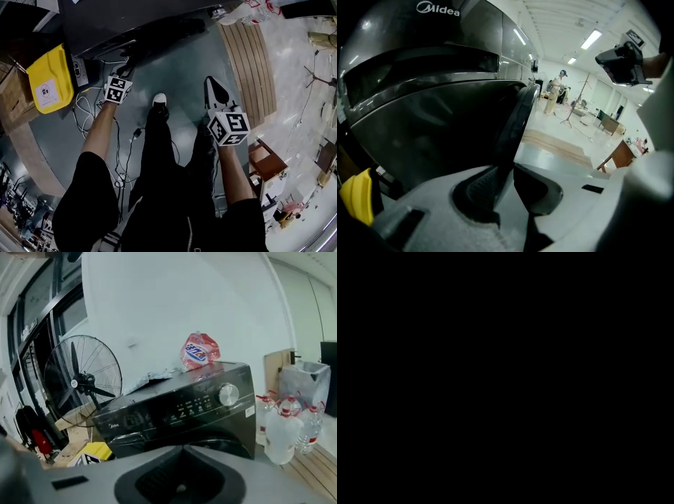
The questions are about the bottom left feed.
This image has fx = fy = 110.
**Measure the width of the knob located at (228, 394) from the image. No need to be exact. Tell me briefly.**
About 7 centimeters.

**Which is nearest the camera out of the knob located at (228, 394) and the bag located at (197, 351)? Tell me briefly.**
the knob

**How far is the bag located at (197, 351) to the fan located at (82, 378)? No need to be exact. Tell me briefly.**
About 93 centimeters apart.

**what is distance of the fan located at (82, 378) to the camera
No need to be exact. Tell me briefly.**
Roughly 71 centimeters from the viewpoint.

